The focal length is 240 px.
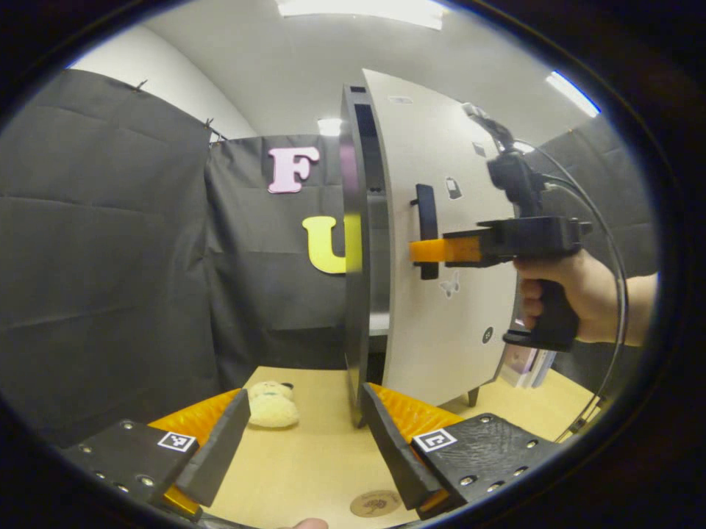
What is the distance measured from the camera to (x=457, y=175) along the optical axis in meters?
0.37

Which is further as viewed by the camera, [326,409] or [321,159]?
[321,159]

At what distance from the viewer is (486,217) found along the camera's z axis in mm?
390

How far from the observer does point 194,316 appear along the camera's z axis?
0.82 metres

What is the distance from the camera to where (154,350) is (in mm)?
581

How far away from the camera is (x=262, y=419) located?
448 millimetres

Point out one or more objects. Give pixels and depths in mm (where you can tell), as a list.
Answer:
- round brown coaster (376, 502)
- wooden tabletop (308, 471)
- pale cabinet door (447, 328): 376 mm
- handle (425, 220)
- small cream plush toy (273, 404): 492 mm

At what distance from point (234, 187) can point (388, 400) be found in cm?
124.4

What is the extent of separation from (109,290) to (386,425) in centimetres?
84.7

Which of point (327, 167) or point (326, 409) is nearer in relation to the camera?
point (326, 409)

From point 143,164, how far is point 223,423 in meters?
1.02

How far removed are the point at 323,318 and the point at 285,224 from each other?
54.8cm

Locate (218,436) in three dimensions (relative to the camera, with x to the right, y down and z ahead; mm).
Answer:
(-59, 97, 70)

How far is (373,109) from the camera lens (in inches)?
13.59

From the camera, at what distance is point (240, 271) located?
98.9 centimetres

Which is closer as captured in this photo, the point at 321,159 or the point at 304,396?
the point at 304,396

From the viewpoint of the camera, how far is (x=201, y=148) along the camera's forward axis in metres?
0.91

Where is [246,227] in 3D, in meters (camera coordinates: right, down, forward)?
(-0.506, -0.208, 1.037)
